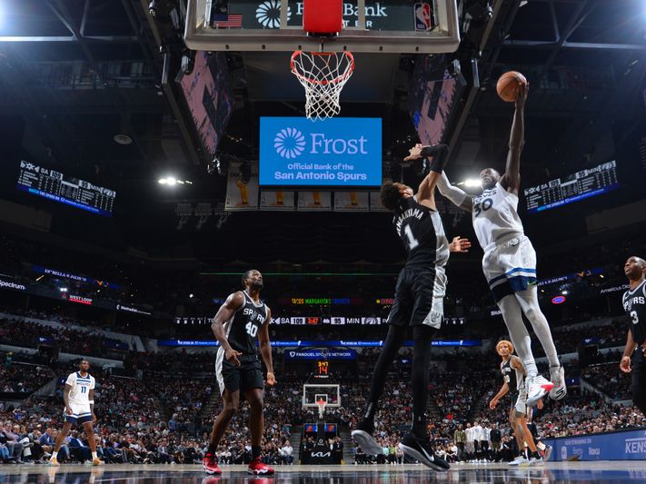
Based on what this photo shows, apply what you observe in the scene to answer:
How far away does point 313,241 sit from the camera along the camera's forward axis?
31.6m

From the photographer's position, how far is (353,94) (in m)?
16.3

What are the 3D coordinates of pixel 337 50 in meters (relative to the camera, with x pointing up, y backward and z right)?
(2.43, -6.76, 0.18)

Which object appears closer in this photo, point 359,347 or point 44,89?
point 44,89

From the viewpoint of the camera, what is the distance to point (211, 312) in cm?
3703

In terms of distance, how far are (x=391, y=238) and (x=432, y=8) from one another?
25.1 m

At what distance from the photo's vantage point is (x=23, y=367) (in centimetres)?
2696

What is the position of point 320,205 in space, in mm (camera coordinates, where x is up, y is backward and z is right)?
(1417, -20845, -105)

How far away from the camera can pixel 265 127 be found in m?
15.5

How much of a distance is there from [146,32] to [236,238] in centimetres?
1981

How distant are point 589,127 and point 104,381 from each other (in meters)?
26.0

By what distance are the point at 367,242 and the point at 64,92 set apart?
1935cm

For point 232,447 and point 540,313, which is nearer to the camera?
point 540,313

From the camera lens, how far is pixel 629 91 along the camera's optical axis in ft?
54.5

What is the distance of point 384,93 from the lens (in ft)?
52.8

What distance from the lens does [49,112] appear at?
1868 cm

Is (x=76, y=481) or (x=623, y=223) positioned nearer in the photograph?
(x=76, y=481)

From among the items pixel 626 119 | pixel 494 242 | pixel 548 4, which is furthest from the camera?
pixel 626 119

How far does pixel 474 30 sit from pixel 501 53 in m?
5.98

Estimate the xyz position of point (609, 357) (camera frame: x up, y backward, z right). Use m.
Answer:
(-5.97, -27.51, 14.80)

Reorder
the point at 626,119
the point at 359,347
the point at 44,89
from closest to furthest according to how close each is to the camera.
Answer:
1. the point at 44,89
2. the point at 626,119
3. the point at 359,347

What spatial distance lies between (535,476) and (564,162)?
20312 mm

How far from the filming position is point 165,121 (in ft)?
61.5
